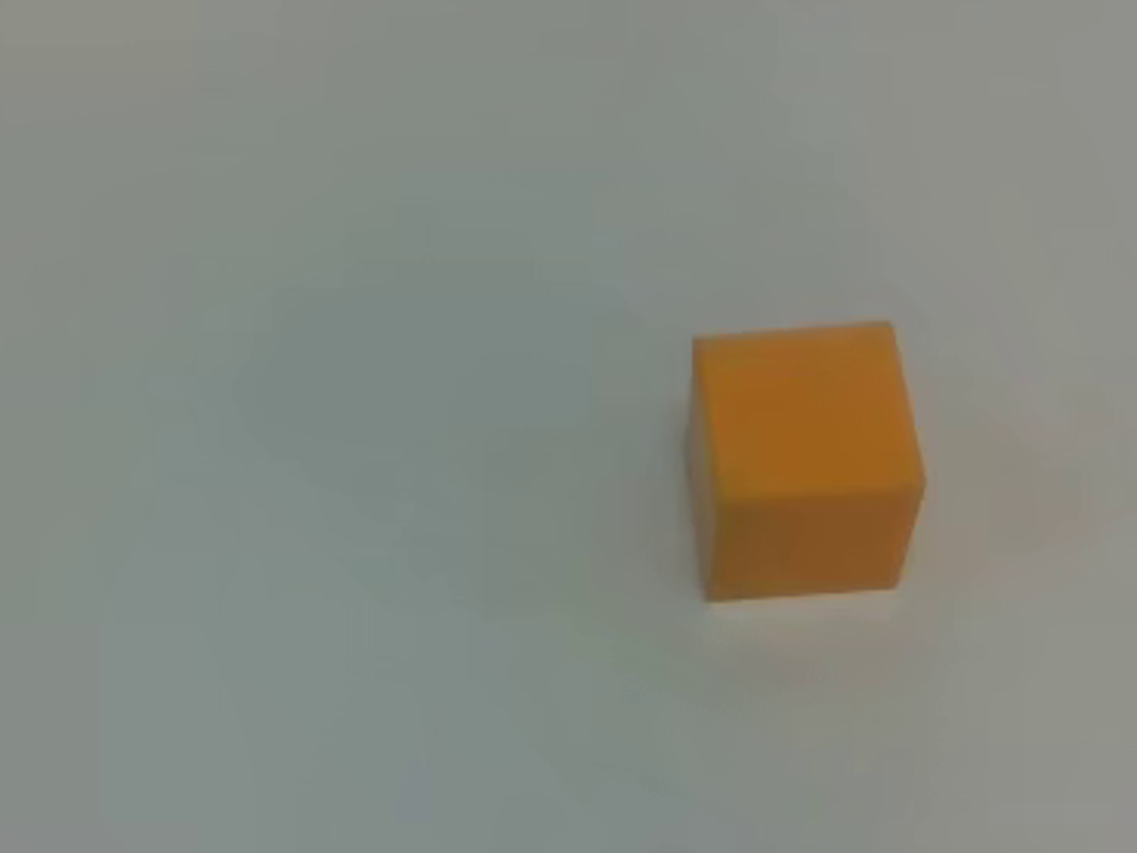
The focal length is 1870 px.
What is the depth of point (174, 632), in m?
0.403
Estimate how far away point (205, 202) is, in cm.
46.5
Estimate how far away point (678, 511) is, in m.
0.408
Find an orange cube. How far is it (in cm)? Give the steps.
Pixel: (811, 458)
Edge pixels: (794, 328), (815, 596)
Size in the image = sqrt((815 - 794)**2 + (596 - 328)**2) = 269 px
Real size ~ 5.5 cm
Distance from the camera = focal length * real size / size in the image = 1870 * 5.5 / 269 = 38.2 cm
